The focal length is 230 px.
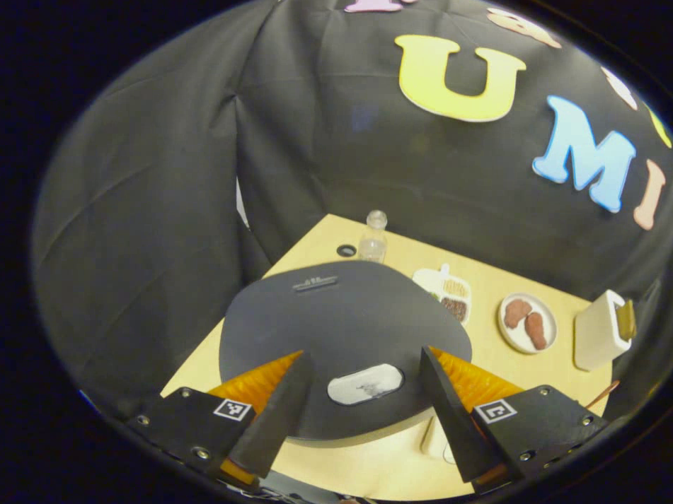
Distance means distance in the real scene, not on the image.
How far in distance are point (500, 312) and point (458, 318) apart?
0.117m

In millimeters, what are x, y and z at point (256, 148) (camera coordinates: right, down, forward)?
(-291, -408, 677)

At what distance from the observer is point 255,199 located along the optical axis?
0.837 metres

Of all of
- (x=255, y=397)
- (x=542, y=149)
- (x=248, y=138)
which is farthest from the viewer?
(x=248, y=138)

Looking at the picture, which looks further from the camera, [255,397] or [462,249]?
[462,249]

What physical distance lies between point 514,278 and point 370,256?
1.725ft

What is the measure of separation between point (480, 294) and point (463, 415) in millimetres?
571

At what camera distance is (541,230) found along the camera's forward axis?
46.8cm

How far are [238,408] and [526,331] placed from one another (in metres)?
0.633

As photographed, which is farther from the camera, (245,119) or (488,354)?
(245,119)

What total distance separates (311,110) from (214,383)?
799 millimetres

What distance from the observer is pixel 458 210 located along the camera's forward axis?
0.570m

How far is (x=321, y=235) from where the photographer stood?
2.317ft

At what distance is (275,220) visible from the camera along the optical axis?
875 millimetres

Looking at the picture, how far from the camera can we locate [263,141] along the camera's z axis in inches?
25.58

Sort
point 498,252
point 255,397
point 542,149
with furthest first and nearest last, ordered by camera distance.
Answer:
point 498,252
point 542,149
point 255,397

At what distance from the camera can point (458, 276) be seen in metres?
0.570

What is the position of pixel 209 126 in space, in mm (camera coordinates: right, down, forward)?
(-434, -459, 534)

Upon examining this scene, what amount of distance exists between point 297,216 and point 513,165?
0.733m

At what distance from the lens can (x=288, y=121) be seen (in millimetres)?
578

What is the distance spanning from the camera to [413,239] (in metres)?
0.698

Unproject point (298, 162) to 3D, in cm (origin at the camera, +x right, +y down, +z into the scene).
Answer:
(-13.1, -32.4, 67.0)

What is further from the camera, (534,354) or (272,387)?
(534,354)
